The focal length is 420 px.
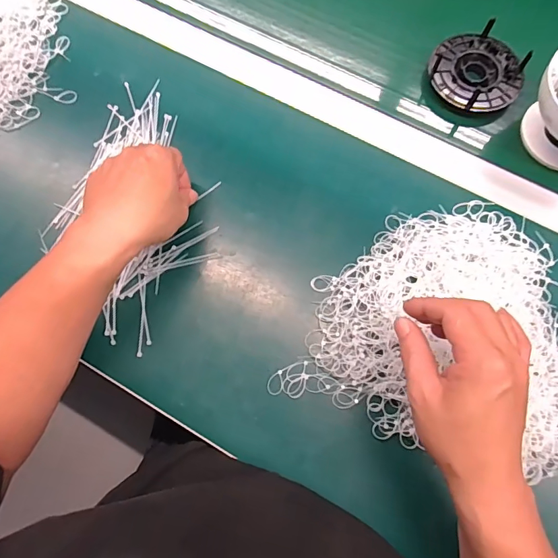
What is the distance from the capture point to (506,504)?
260 mm

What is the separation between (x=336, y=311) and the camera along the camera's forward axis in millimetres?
405

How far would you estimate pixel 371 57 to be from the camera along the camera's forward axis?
49.4cm

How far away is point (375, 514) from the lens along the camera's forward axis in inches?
14.13

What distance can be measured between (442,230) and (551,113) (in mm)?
151

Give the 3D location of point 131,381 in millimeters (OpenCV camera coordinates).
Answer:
(-138, 96, 395)

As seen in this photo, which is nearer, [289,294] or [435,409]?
[435,409]

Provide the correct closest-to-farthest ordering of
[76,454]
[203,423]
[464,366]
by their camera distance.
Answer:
[464,366] → [203,423] → [76,454]

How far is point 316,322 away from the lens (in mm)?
405

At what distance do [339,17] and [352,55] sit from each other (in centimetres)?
7.0

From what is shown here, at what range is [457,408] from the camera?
27.1 cm

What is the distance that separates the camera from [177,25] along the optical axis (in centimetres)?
50.8

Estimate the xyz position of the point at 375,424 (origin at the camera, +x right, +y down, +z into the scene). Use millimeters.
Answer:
(86, 131, 379)

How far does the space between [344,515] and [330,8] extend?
1.834ft

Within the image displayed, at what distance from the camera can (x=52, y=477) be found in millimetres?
902

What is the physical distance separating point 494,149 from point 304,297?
31.9 cm

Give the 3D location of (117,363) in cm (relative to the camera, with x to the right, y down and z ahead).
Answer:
(-15.2, 8.0, 39.8)

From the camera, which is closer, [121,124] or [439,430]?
[439,430]

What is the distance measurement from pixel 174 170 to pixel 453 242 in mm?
268

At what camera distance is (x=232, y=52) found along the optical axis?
499 mm

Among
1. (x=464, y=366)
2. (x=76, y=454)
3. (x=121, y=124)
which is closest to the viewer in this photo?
(x=464, y=366)

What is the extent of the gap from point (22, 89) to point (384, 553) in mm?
592
